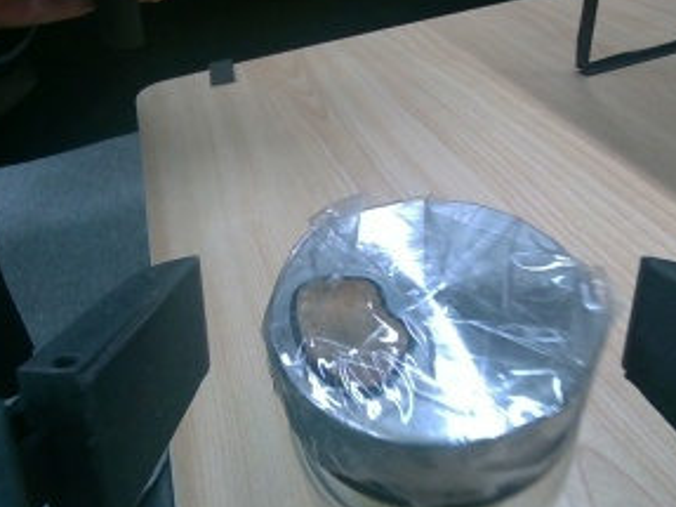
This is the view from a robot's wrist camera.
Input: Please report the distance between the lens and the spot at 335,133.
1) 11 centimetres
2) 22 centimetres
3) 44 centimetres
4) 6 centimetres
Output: 3
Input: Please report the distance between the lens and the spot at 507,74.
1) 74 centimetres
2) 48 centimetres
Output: 2
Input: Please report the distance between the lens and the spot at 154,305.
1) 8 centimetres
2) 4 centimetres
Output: 1
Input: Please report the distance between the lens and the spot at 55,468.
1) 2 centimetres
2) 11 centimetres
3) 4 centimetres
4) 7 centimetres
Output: 4
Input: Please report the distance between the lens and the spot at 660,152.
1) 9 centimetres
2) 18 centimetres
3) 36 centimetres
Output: 3
